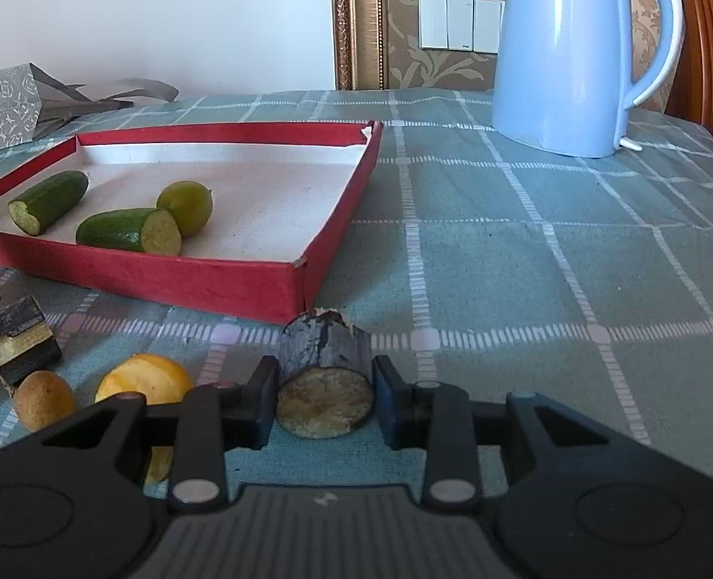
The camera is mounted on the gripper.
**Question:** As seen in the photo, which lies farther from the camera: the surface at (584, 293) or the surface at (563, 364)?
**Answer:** It's the surface at (584, 293).

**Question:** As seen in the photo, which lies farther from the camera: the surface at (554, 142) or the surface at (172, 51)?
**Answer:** It's the surface at (172, 51).

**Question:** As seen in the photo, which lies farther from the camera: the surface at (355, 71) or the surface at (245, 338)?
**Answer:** It's the surface at (355, 71).

